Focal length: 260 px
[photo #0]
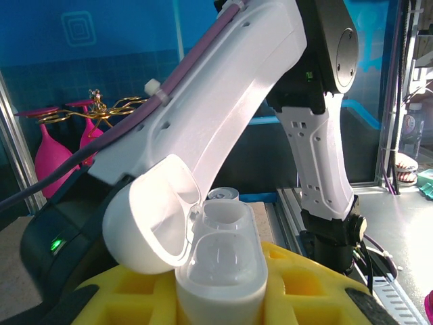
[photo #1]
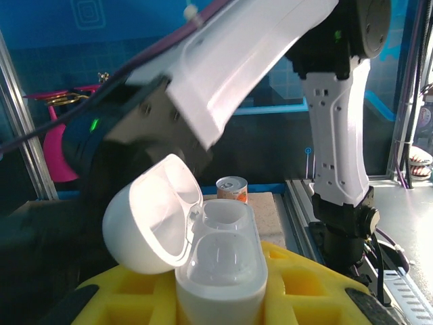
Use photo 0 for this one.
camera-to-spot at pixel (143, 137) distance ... 0.148 m.
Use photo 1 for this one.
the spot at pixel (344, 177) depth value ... 0.351 m.
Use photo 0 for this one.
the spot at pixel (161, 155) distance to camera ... 0.136 m.
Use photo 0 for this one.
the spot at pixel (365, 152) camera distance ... 0.726 m.
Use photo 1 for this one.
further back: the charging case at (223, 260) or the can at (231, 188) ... The can.
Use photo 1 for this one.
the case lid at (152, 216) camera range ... 0.059 m.
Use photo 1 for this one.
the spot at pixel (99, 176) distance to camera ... 0.124 m.
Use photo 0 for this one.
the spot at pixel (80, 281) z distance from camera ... 0.110 m.
